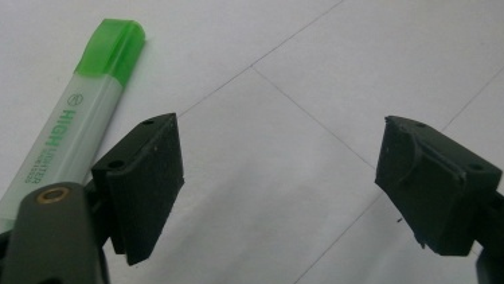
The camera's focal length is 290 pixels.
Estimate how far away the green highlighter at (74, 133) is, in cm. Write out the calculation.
True size ~ 2.4 cm
Edges: (49, 120), (98, 147)
Apparent size = sqrt((98 - 49)**2 + (147 - 120)**2) = 56 px
Depth = focal length * true size / apparent size = 290 * 2.4 / 56 = 12.4 cm
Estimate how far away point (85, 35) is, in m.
0.174
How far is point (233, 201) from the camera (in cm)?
12.6
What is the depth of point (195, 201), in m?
0.127
